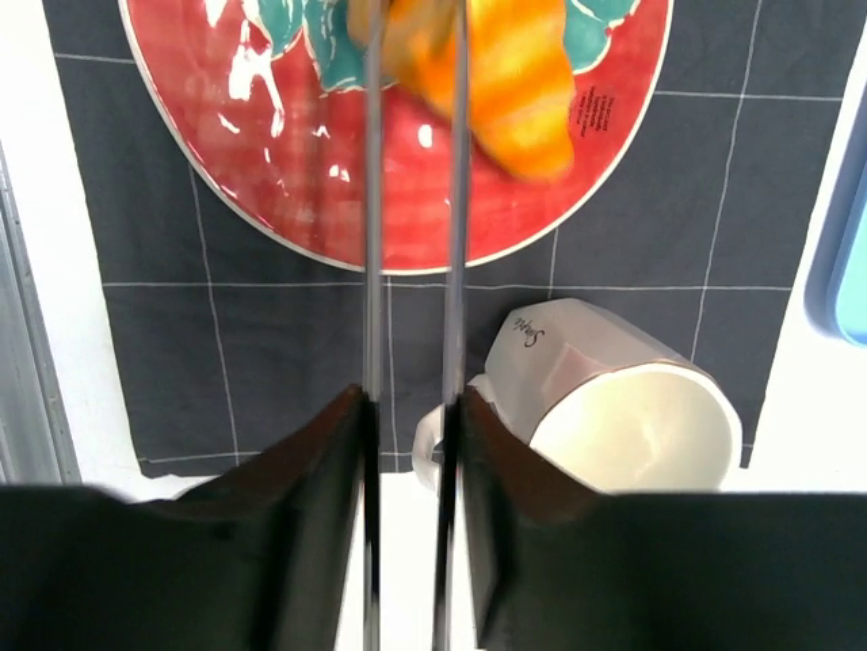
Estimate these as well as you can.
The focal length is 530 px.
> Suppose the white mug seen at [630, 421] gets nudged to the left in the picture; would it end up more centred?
Yes
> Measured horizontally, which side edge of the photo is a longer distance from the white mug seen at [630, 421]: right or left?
Left
